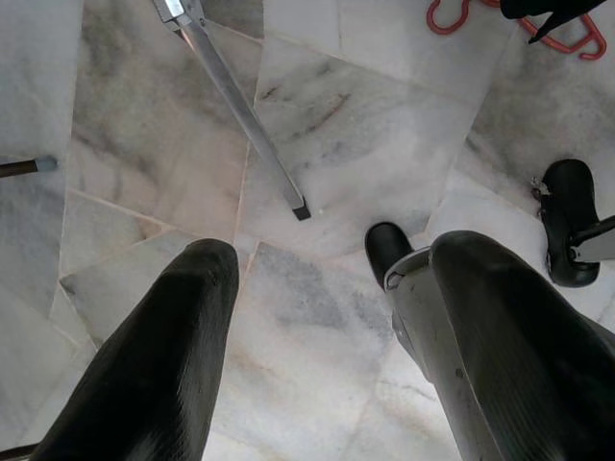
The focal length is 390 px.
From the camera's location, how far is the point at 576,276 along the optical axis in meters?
0.570

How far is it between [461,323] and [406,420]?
656mm

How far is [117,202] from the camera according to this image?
0.671 metres

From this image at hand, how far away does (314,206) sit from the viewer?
632mm

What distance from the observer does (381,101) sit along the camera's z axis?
605mm

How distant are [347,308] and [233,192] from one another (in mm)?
270

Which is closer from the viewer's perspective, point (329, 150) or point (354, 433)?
point (329, 150)

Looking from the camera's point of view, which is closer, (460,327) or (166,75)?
(460,327)

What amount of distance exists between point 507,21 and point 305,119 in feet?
1.096

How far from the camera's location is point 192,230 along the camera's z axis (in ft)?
2.166

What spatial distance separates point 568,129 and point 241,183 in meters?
0.513

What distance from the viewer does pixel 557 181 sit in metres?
0.579

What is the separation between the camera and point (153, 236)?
0.671 metres

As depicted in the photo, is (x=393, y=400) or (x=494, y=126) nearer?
(x=494, y=126)

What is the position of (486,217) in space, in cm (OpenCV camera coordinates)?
(27.8, -2.5, 60.9)

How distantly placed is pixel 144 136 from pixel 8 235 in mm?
320

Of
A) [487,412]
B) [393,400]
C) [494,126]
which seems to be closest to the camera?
[487,412]

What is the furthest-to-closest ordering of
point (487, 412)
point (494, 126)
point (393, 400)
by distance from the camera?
1. point (393, 400)
2. point (494, 126)
3. point (487, 412)

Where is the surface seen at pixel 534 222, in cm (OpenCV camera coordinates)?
(35.1, -1.7, 60.3)

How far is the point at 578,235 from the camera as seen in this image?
0.550 metres

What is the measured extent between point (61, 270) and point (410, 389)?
2.132 feet

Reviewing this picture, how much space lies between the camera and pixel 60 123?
0.666 m

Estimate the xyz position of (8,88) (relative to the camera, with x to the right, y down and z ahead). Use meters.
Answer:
(-0.523, -0.251, 0.670)
